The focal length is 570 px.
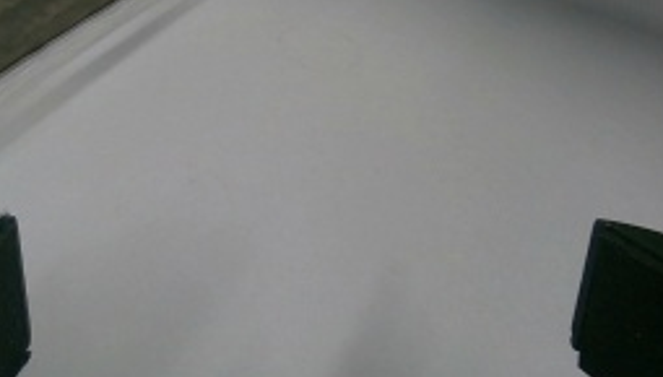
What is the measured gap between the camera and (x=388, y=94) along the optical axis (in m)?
0.26

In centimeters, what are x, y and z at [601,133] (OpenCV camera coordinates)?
(11.7, -2.4, 26.8)

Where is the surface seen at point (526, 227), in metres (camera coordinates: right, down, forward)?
(0.069, 0.014, 0.216)

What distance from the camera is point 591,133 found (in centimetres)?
26.6

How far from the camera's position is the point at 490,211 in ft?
0.71

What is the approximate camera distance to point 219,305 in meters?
0.17

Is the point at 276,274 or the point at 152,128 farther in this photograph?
the point at 152,128

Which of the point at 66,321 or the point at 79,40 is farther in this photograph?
the point at 79,40

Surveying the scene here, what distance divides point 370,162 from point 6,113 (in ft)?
0.46

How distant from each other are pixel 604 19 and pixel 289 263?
0.27 metres

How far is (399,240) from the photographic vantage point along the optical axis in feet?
0.65

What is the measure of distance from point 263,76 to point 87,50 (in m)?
0.08

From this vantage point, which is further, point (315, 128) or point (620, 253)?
point (315, 128)

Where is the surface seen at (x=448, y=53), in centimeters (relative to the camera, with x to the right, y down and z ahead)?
(5.6, -6.6, 29.0)

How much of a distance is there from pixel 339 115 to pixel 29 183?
0.12 m

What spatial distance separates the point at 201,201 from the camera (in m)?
0.19

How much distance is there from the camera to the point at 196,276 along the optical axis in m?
0.17

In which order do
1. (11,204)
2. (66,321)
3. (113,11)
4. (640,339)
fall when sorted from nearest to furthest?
(640,339), (66,321), (11,204), (113,11)

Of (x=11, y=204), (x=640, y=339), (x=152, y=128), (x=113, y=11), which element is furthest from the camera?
(x=113, y=11)

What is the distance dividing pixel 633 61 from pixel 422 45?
11.5 centimetres

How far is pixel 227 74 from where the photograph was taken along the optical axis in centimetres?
24.3

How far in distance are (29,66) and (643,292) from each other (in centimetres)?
22.6

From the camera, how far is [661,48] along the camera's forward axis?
0.34 meters
